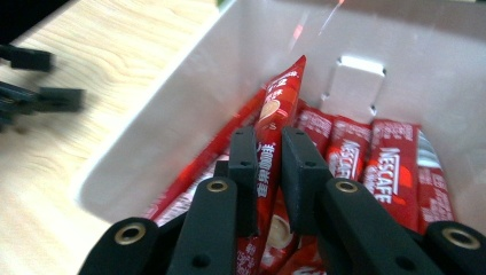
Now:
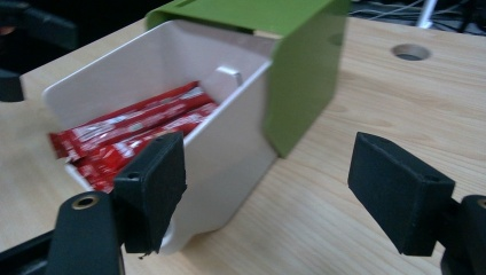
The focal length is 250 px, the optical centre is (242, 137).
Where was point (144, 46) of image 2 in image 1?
[221, 37]
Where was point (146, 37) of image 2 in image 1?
[223, 19]
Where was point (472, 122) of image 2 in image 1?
out of view
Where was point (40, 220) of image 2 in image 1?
out of view
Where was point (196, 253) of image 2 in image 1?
out of view
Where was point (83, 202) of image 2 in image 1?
on the gripper
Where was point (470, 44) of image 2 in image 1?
out of view
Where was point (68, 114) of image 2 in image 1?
[122, 203]
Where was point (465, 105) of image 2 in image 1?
out of view
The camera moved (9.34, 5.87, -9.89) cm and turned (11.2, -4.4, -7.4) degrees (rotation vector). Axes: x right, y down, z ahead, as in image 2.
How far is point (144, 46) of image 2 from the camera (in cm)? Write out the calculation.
Match in image 1: (221, 37)
Lens distortion: small
With the camera's turn undone = (221, 37) rotated by (-11.2, 4.4, 7.4) degrees = (250, 90)
Disparity in x = 250 - 144 = 106 px
Pixels from centre = 250 - 242 = 8 px
Depth = (focal length * move right - pixels from centre * move ahead) / disparity = (250 * 9.34 - 8 * (-9.89)) / 106 = (2335 - (-79.12)) / 106 = 2414.12 / 106 = 22.8 cm
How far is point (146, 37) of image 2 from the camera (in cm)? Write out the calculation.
Match in image 1: (223, 19)
Lens distortion: small
With the camera's turn undone = (223, 19) rotated by (-11.2, 4.4, 7.4) degrees = (254, 74)
Disparity in x = 254 - 146 = 108 px
Pixels from centre = 254 - 242 = 12 px
Depth = (focal length * move right - pixels from centre * move ahead) / disparity = (250 * 9.34 - 12 * (-9.89)) / 108 = (2335 - (-118.68)) / 108 = 2453.68 / 108 = 22.7 cm
